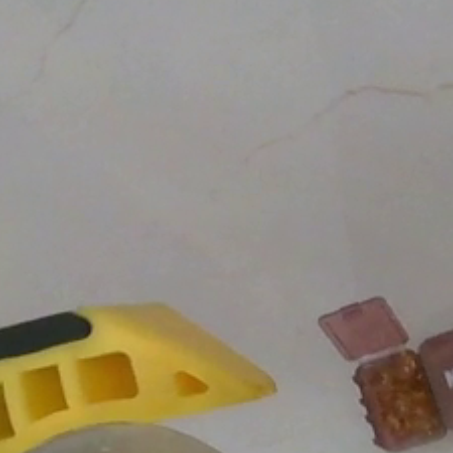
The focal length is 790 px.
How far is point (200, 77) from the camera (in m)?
0.462
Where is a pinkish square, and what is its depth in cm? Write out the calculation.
Location: (365, 327)
Edge pixels: (333, 339), (396, 318)
Span in pixels = sqrt((396 - 333)^2 + (339 - 318)^2) = 66 px
Real span: about 2.6 cm
Depth = focal length * real span / span in pixels = 790 * 2.6 / 66 = 31.1 cm
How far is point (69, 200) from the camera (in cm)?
48.9
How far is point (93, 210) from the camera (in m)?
0.476
